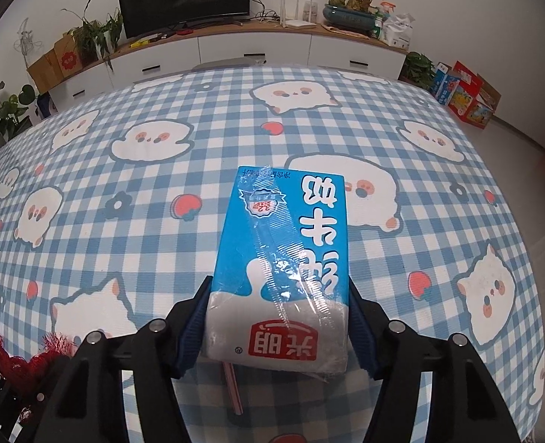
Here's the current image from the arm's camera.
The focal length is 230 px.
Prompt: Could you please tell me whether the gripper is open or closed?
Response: It is open.

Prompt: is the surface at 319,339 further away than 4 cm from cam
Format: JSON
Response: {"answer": true}

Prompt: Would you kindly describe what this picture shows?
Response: A blue and white package sits between black gripper fingers on a blue and white checked cloth with cartoon animal faces, with a white cabinet, plants and boxes in the background.

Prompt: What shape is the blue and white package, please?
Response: The blue and white package is a rectangular box shape.

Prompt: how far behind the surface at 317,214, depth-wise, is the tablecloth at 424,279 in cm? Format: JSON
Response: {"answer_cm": 2.6}

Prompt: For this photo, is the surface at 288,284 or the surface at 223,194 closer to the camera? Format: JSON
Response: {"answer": "surface at 288,284"}

